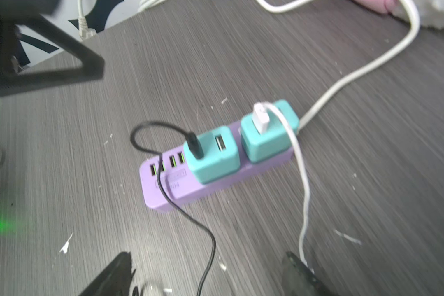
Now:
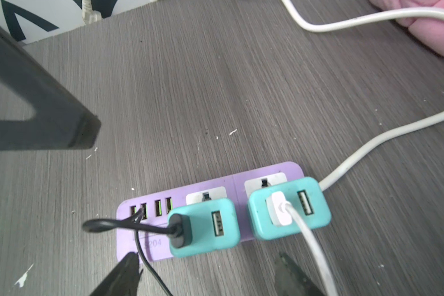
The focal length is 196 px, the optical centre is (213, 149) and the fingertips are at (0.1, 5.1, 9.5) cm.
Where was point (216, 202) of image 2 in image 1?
[218, 130]
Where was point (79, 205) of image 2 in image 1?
[104, 181]
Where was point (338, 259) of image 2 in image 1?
[321, 177]
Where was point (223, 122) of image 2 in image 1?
[215, 95]
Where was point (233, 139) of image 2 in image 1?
[225, 106]
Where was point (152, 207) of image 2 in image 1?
[168, 162]
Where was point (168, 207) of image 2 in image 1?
[180, 159]
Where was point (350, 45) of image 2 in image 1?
[309, 18]
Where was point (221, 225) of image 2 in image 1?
[223, 143]
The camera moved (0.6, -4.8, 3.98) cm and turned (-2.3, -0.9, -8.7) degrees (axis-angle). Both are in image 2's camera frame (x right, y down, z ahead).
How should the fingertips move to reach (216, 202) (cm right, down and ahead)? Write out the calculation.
Same point in image 1: (218, 130)
Lens distortion: small
With the camera's turn undone = (218, 130) rotated by (2.3, 0.9, 8.7) degrees = (225, 123)
Disparity in y = 123 − 202 = -79 px
Pixels from centre = 123 − 149 = -26 px
Depth = (focal length × move down − pixels from centre × move ahead) ÷ disparity = (196 × (-4.8) − (-26) × 3.98) ÷ (-79) = (-940.8 − (-103.48)) ÷ (-79) = -837.32 ÷ (-79) = 10.6 cm
Right of the camera ≈ 0.1 cm
Down from the camera ≈ 2.7 cm
Offset = (right, down, depth) − fingertips = (0.1, 2.7, 10.6) − (0.1, 5.1, 9.5) = (0.0, -2.4, 1.1) cm
Would the fingertips close on that exact spot? no
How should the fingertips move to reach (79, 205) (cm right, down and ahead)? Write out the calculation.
Same point in image 1: (104, 181)
Lens distortion: small
With the camera's turn undone = (104, 181) rotated by (2.3, 0.9, 8.7) degrees = (105, 156)
Disparity in y = 156 − 205 = -49 px
Pixels from centre = 156 − 149 = 7 px
Depth = (focal length × move down − pixels from centre × move ahead) ÷ disparity = (196 × (-4.8) − 7 × 3.98) ÷ (-49) = (-940.8 − 27.86) ÷ (-49) = -968.66 ÷ (-49) = 19.8 cm
Right of the camera ≈ -13.6 cm
Down from the camera ≈ 5.3 cm
Offset = (right, down, depth) − fingertips = (-13.6, 5.3, 19.8) − (0.1, 5.1, 9.5) = (-13.7, 0.2, 10.3) cm
Would the fingertips close on that exact spot? no
